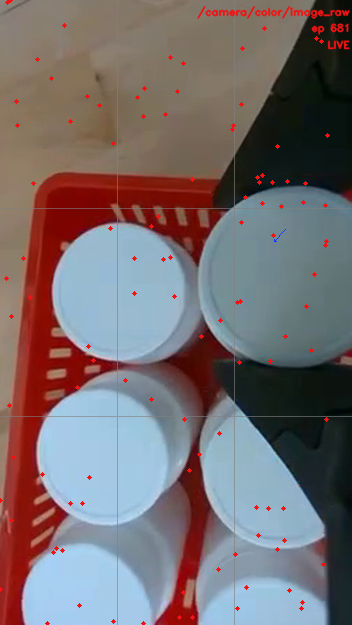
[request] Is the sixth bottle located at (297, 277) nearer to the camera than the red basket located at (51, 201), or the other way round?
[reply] The sixth bottle.
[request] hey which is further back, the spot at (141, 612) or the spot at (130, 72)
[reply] The spot at (130, 72).
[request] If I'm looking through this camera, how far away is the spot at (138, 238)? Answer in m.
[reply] Approx. 0.116 m.
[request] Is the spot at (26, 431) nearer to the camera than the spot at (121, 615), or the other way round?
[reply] The spot at (121, 615).
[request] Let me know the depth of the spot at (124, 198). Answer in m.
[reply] Approx. 0.138 m.
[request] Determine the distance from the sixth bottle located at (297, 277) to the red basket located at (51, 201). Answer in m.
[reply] Approx. 0.081 m.
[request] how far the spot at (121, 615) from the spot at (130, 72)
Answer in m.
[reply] Approx. 0.196 m.
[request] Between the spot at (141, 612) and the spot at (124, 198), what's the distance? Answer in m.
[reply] Approx. 0.113 m.
